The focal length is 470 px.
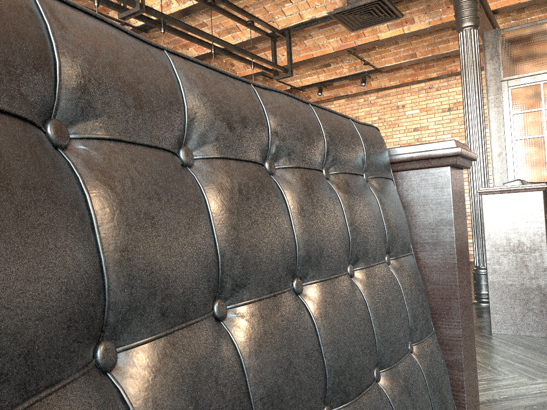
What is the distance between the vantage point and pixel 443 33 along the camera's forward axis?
7.22m

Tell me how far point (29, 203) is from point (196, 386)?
218 mm

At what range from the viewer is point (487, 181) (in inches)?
193

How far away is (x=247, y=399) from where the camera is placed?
0.48m

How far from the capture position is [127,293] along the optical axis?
1.22 feet

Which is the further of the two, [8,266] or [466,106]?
[466,106]

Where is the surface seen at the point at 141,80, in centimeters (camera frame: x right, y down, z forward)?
(-13, -12, 47)

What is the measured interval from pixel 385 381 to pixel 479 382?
7.44 ft

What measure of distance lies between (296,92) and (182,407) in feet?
32.2

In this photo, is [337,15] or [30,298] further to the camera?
[337,15]

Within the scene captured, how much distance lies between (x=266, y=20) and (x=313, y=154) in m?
5.88

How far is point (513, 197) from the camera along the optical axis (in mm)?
3651

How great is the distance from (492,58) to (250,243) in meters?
5.97

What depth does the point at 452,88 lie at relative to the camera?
9.07 metres

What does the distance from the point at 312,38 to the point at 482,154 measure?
10.9ft

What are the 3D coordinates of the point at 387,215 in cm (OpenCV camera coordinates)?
(23, 2, 97)

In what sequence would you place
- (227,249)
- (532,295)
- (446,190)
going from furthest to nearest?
(532,295) > (446,190) > (227,249)

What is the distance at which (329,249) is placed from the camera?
0.72 meters

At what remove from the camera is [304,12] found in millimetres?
5917

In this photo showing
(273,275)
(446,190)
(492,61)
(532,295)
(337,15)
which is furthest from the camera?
(492,61)

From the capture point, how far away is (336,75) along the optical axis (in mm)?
8543

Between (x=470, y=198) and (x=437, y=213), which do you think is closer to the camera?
(x=437, y=213)

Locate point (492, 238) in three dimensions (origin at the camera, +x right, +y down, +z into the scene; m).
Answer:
(1.73, 0.27, 3.73)
